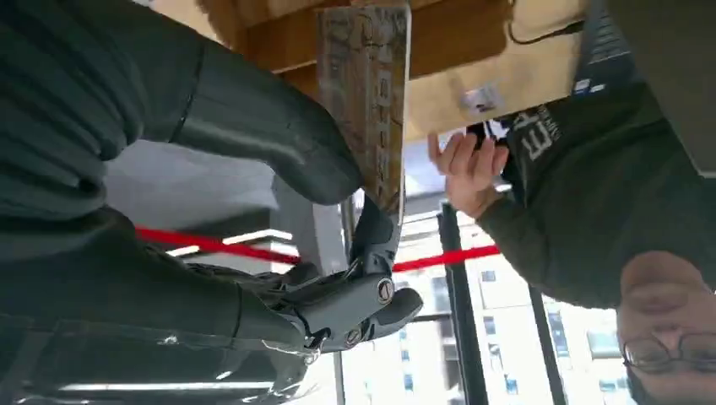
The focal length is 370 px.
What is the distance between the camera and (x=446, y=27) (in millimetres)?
304

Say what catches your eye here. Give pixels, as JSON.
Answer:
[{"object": "card", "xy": [365, 93]}]

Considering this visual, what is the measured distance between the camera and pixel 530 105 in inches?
24.44

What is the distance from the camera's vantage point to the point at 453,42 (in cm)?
29.8

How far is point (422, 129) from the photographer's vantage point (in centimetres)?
65.8

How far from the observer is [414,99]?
562 millimetres
